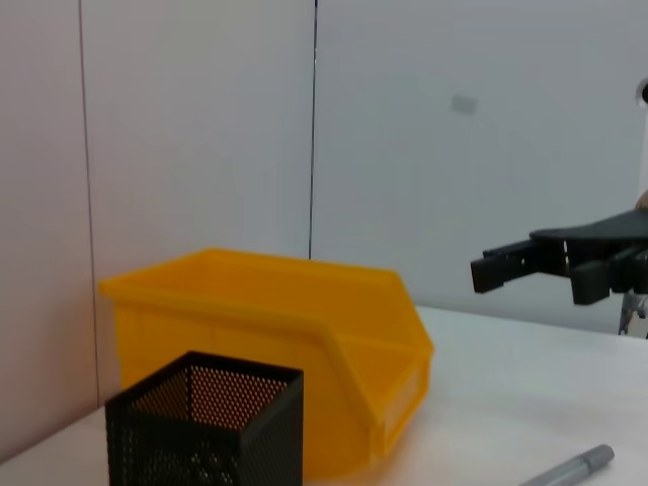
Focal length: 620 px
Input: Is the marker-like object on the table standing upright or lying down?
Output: It is lying down on the table.
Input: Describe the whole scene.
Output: A yellow plastic bin and a black mesh holder sit on a white table, with a grey marker-like object lying to their right. Black gripper fingers reach in from the right edge, and plain pale panels stand behind the table.
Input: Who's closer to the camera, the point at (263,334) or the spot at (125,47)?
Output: Between the point at (263,334) and the spot at (125,47), the one more in the foreground is the point at (263,334).
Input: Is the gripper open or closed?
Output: It looks open.
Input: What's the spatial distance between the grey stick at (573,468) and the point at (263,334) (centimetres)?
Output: The grey stick at (573,468) and the point at (263,334) sit about 22.8cm from each other.
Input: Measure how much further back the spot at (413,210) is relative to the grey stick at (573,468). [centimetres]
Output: Relative to the camera, the spot at (413,210) is deeper than the grey stick at (573,468) by 38.6cm.
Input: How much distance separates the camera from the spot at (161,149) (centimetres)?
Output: The camera sees the spot at (161,149) at a depth of 55.9cm.
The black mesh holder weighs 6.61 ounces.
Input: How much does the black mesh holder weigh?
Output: The black mesh holder weighs 6.61 ounces.
